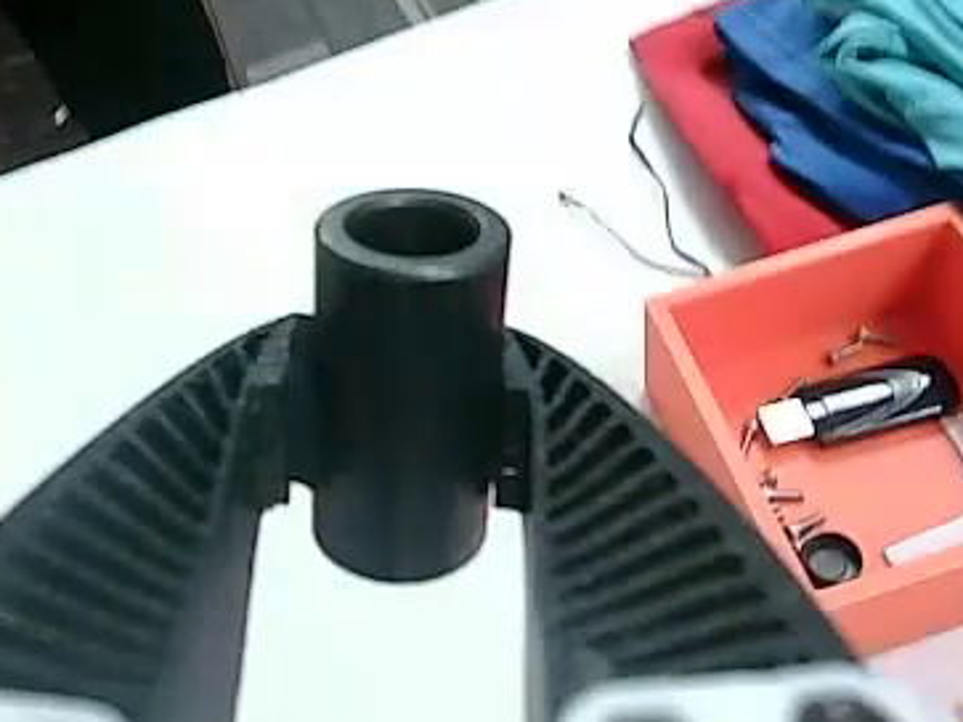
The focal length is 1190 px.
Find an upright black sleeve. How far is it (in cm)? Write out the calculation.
Position in the image: (409, 343)
Edges: (388, 192), (418, 579)
Size in the image = sqrt((418 - 388)**2 + (579 - 192)**2) = 388 px
Real size ~ 4.3 cm
Distance = focal length * real size / size in the image = 1190 * 4.3 / 388 = 13.2 cm
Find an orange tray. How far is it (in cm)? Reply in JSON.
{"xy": [736, 343], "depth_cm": 37.8}
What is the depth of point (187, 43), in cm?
116.6
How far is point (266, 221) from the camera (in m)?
0.465
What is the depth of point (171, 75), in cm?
114.6
